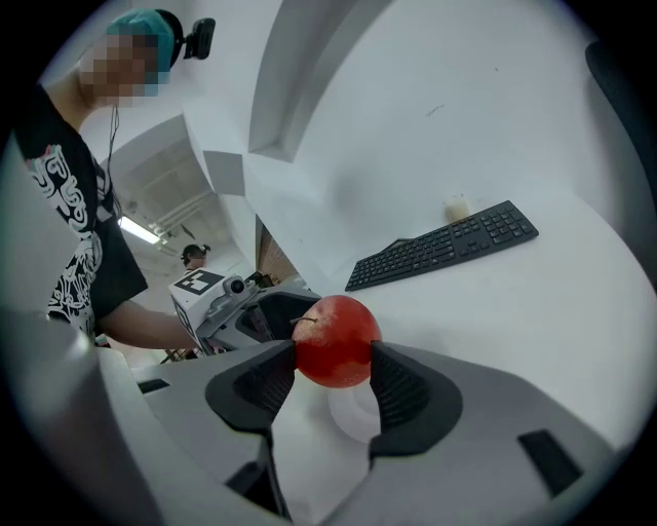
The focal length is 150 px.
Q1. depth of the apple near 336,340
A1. about 10.8 cm

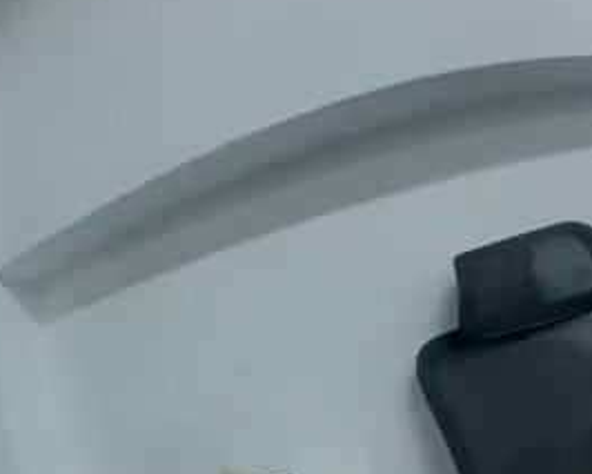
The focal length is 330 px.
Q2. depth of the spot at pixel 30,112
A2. about 84.0 cm

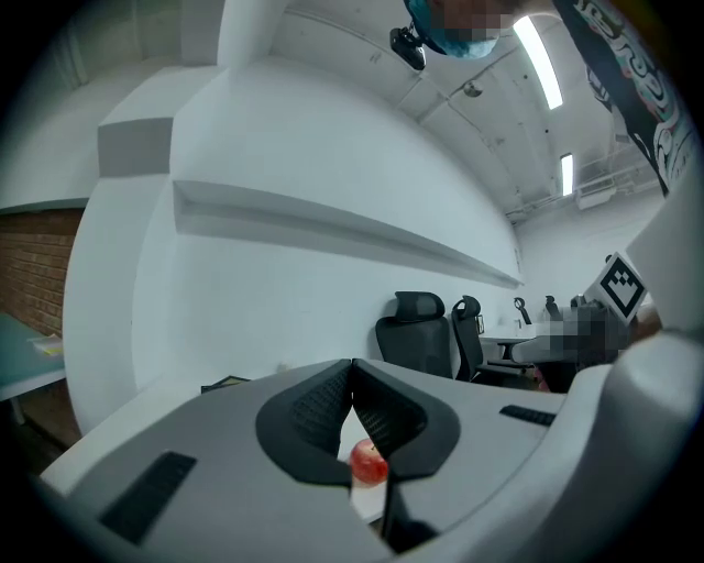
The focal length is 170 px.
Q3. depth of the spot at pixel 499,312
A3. about 191.4 cm

